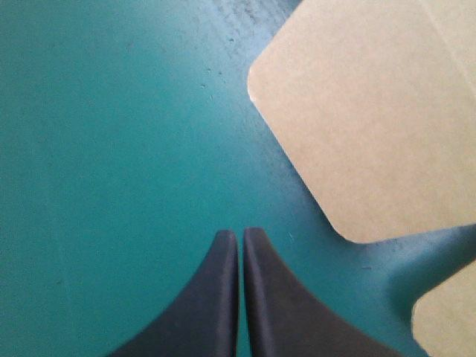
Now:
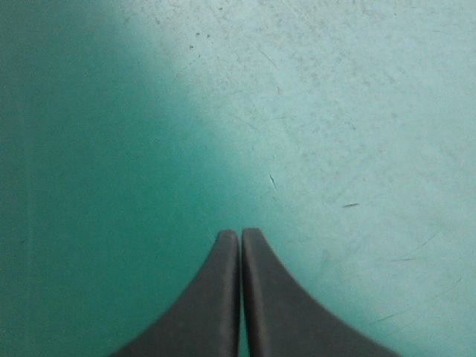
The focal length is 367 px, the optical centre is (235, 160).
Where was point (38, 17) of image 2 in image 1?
[31, 32]
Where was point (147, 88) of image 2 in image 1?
[162, 130]
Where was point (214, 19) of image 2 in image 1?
[226, 54]
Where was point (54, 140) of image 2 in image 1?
[74, 181]
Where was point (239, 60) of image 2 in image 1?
[254, 107]
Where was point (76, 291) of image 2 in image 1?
[119, 328]
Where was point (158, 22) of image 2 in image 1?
[165, 52]
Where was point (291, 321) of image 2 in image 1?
on the gripper
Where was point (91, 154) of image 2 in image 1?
[114, 198]
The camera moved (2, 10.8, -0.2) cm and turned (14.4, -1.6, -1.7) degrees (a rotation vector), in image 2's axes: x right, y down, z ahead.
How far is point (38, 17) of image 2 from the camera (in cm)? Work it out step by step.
In image 1: (31, 32)
Lens distortion: small
Without the rotation = (31, 32) rotated by (-14.4, 1.6, 1.7) degrees = (57, 125)
Disparity in y = 125 - 17 = 108 px
Pixels from centre = 125 - 160 = -35 px
Depth = (focal length * move down - pixels from centre * move ahead) / disparity = (367 * 10.8 - (-35) * (-0.2)) / 108 = (3963.6 - 7) / 108 = 3956.6 / 108 = 36.6 cm
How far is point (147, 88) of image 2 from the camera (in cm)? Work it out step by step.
In image 1: (162, 130)
Lens distortion: small
Without the rotation = (162, 130) rotated by (-14.4, 1.6, 1.7) degrees = (171, 221)
Disparity in y = 221 - 88 = 133 px
Pixels from centre = 221 - 160 = 61 px
Depth = (focal length * move down - pixels from centre * move ahead) / disparity = (367 * 10.8 - 61 * (-0.2)) / 133 = (3963.6 - (-12.2)) / 133 = 3975.8 / 133 = 29.9 cm
